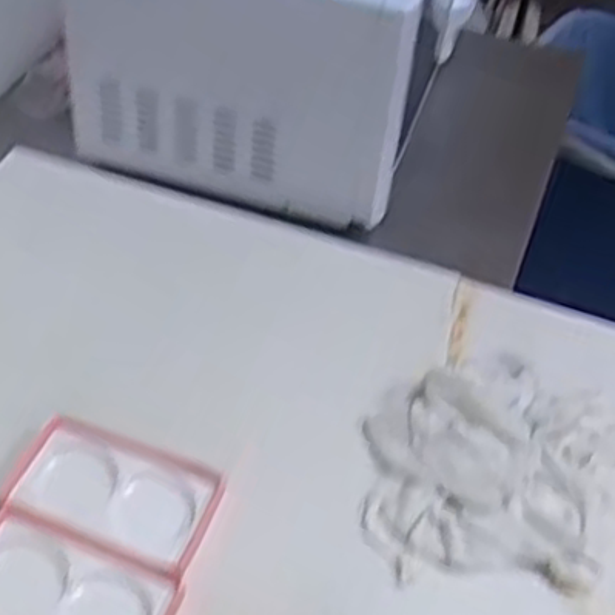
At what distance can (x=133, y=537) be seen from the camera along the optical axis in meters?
0.697

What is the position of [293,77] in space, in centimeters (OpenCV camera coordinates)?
(-1.2, -19.9, 85.7)

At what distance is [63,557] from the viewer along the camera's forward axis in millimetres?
685

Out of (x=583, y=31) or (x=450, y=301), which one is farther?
(x=583, y=31)

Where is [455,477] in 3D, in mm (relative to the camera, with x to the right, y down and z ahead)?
(109, 126, 747)

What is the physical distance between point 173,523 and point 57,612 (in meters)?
0.098

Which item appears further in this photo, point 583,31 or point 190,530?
point 583,31

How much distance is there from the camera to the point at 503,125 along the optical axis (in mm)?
1414

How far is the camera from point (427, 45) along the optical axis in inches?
44.50

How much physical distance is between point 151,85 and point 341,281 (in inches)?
9.86

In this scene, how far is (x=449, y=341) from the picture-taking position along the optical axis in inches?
34.14

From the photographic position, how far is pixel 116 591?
0.674 meters

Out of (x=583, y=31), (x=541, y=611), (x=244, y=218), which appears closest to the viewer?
(x=541, y=611)

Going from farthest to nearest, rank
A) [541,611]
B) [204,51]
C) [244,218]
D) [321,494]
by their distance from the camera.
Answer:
[244,218]
[204,51]
[321,494]
[541,611]

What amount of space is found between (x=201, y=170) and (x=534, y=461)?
0.424 metres

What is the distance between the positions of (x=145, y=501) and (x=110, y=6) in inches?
16.81

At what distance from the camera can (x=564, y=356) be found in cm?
86.0

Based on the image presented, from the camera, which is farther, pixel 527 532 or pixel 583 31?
pixel 583 31

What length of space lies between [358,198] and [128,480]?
14.50 inches

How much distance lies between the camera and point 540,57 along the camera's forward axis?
1.364m

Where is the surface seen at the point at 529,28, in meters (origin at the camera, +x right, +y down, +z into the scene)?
(0.446, -0.562, 2.011)

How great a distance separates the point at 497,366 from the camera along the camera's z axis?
84.3 cm

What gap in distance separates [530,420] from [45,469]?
375mm
